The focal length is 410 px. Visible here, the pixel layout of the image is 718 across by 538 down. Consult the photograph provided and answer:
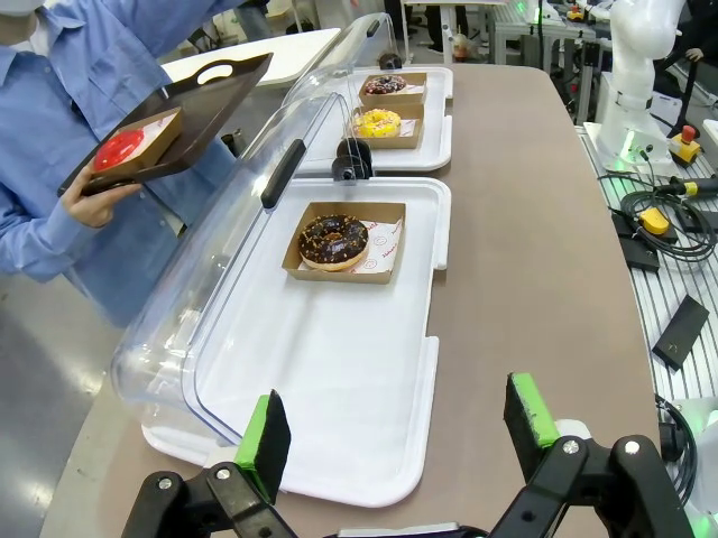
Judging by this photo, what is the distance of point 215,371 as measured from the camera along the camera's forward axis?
17.70 inches

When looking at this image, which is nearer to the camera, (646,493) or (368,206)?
(646,493)

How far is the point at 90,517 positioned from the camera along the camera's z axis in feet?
3.519

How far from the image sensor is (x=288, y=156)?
1.165 ft

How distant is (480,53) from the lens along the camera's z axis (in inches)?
101.94

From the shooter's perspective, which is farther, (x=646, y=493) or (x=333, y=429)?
(x=333, y=429)

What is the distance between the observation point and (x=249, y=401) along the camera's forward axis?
1.362ft

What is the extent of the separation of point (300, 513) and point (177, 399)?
0.173 m

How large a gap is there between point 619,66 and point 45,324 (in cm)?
269.5

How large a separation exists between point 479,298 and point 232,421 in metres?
0.313

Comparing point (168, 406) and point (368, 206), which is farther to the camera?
point (368, 206)

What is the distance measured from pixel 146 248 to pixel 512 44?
12.343ft

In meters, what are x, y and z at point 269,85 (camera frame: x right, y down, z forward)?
(-0.273, -0.583, 1.150)

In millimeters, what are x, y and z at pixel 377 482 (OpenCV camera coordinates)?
(18, 191, 338)

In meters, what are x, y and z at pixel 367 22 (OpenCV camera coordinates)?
(0.018, -0.497, 0.700)

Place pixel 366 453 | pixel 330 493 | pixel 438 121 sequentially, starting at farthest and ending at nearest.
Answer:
pixel 438 121 → pixel 366 453 → pixel 330 493

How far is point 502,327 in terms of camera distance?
1.434 feet

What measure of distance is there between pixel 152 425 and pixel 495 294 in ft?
1.398

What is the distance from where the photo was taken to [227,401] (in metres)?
0.418

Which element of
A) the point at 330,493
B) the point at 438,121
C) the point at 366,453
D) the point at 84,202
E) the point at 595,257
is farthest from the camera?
the point at 438,121

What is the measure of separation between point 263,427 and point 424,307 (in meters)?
0.367

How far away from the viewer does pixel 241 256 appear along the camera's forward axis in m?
0.302

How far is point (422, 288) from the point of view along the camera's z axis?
19.03 inches
